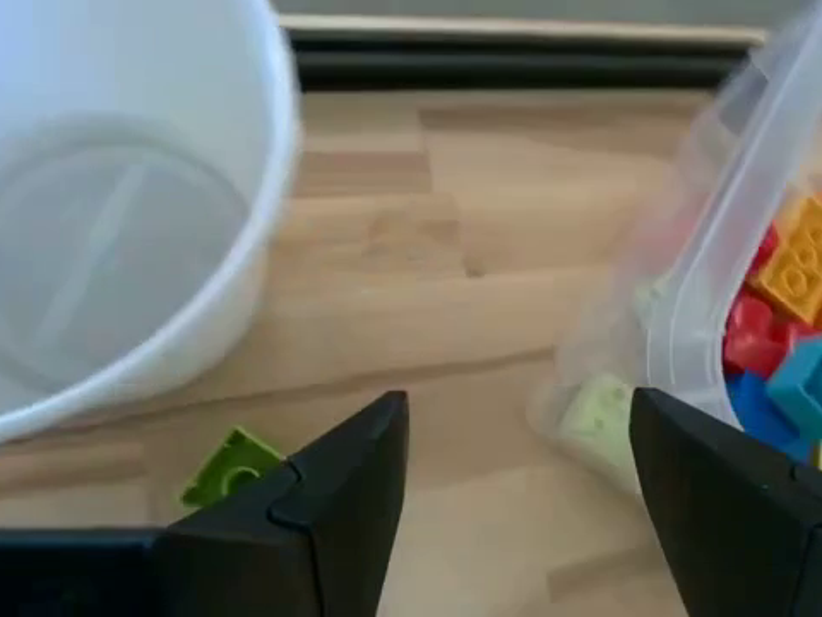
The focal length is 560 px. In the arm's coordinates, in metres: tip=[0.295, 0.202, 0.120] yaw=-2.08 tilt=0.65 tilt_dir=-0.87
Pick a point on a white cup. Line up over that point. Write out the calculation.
White cup: at (77, 223)
Where the gripper would land: (421, 435)
Gap right in the image ~ -0.139 m
Gap up in the image ~ 0.081 m
Image right, in the arm's axes = (cos(yaw), sin(yaw)) = (cos(-2.08), sin(-2.08)) = (-0.487, -0.873)
Image up, in the arm's axes = (-sin(yaw), cos(yaw)) = (0.873, -0.487)
Move = gap right * image right + gap up * image up = -0.139 * (-0.487, -0.873) + 0.081 * (0.873, -0.487) = (0.138, 0.082) m
Target = tip + move = (0.295, 0.202) + (0.138, 0.082) = (0.433, 0.284) m
Length of the move = sqrt(0.138**2 + 0.082**2) = 0.161 m
Lined up before moving (within 0.02 m)? 0.161 >= 0.02, so no
